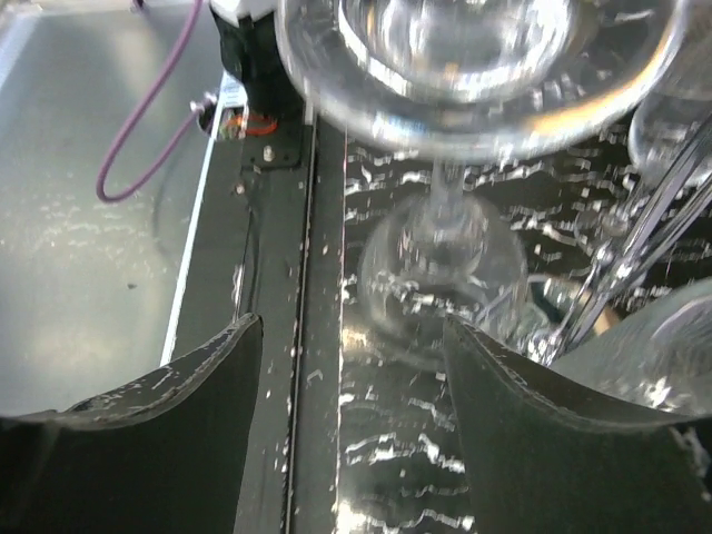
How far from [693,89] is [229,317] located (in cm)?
40.7

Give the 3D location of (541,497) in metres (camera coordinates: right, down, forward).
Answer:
(0.031, 0.038, 0.073)

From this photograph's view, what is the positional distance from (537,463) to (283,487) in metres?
0.331

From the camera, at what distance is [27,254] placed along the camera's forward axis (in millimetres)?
484

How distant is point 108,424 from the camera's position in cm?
6.0

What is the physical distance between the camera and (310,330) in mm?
421

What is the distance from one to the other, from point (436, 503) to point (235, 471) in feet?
0.909

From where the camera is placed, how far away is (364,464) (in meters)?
0.359

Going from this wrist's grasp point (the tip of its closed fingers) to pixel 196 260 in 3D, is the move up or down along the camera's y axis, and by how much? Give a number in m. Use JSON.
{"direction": "up", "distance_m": 0.031}

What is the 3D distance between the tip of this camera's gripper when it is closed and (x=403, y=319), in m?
0.269

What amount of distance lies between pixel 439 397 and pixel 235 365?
296mm

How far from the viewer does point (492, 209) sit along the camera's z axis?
1.509ft

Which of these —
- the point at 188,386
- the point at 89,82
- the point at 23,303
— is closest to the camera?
the point at 188,386

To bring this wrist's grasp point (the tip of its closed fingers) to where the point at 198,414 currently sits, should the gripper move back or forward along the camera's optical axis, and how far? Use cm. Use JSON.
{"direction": "back", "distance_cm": 6.1}

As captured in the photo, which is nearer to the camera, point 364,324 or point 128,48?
point 364,324

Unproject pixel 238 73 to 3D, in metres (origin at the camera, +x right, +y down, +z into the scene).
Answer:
(-0.131, -0.212, 0.465)

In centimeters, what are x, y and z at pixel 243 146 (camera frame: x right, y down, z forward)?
(-14.1, -15.1, 52.4)

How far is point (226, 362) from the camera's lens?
0.106 meters

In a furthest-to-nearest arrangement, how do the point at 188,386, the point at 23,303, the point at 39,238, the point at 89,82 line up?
1. the point at 89,82
2. the point at 39,238
3. the point at 23,303
4. the point at 188,386

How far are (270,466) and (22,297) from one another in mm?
329

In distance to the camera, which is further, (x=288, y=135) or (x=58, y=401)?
(x=288, y=135)

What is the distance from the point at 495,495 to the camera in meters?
0.097

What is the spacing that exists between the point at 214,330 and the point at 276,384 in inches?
3.27

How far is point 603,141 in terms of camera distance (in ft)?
1.601

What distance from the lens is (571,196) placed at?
0.460m

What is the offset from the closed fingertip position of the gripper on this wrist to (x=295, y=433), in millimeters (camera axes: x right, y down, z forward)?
(-55, 122, 231)
